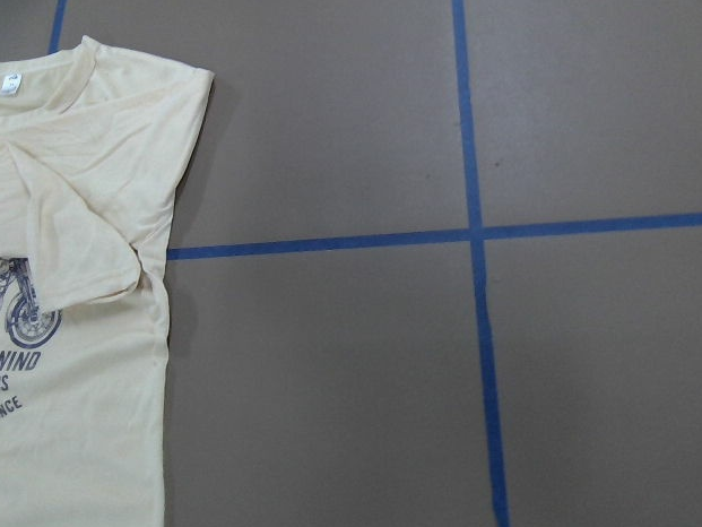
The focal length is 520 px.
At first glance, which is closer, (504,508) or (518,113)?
(504,508)

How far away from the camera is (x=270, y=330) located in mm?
403

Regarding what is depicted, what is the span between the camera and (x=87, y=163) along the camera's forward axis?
47.8 cm

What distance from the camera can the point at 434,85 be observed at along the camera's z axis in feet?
1.435

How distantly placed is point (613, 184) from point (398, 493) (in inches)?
10.71

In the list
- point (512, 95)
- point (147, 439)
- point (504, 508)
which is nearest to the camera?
point (504, 508)

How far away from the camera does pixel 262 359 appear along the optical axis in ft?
1.305

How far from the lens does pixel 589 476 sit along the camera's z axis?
0.339m

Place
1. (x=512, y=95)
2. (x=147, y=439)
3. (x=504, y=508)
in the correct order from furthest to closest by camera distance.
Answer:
1. (x=512, y=95)
2. (x=147, y=439)
3. (x=504, y=508)

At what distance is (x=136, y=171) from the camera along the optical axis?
464 mm

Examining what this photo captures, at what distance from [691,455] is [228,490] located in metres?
0.310

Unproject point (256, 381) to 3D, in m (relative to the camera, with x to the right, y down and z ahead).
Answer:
(-0.071, 0.089, 0.394)

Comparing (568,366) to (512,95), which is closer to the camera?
(568,366)

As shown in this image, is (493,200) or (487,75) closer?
(493,200)

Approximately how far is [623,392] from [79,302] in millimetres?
409

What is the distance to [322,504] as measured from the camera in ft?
1.189

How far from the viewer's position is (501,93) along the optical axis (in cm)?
42.5

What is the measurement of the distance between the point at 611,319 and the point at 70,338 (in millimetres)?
414

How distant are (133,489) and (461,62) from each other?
42.2cm

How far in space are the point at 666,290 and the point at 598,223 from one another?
2.53 inches

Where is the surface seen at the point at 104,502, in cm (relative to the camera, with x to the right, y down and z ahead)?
(-18.0, 17.5, 38.5)

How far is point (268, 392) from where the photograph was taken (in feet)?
1.279

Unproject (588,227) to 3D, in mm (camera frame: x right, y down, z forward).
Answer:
(174, -26, 383)
